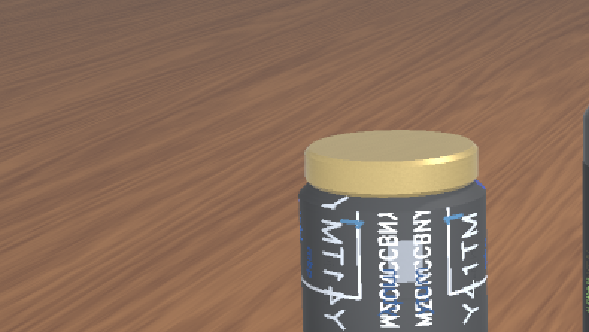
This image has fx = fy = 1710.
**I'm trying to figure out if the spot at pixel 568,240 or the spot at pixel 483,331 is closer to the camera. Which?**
spot at pixel 483,331

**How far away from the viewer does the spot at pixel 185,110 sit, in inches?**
56.8

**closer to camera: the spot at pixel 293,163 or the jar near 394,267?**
jar near 394,267

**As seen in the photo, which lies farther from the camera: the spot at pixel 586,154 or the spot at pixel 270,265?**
spot at pixel 270,265

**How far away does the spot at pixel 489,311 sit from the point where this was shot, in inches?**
33.5

